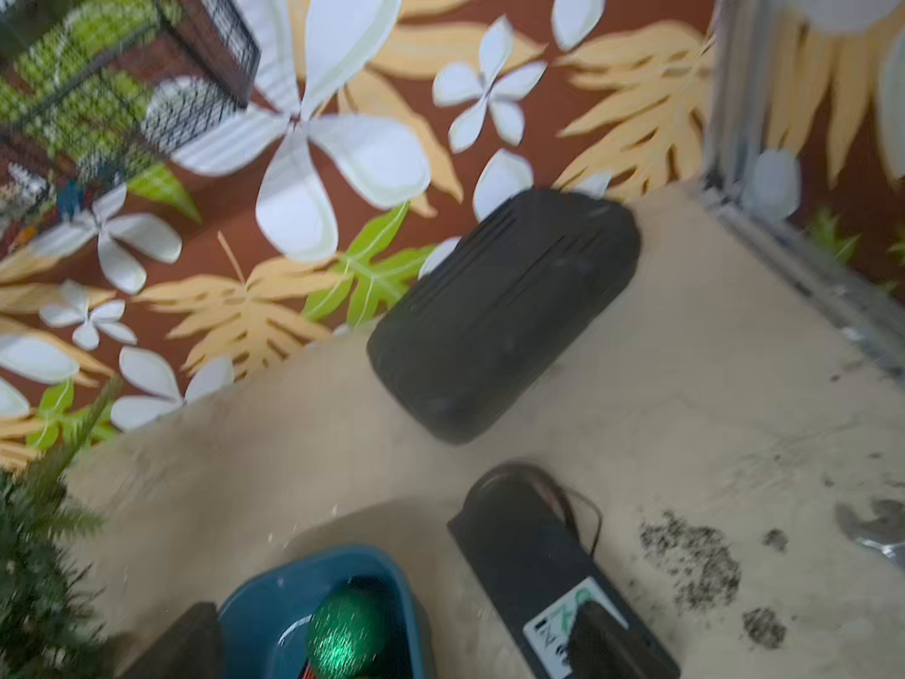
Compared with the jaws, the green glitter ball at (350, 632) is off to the left.
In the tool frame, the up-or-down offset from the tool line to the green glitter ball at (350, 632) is 174 mm down.
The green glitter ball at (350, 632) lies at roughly 282 mm from the camera.
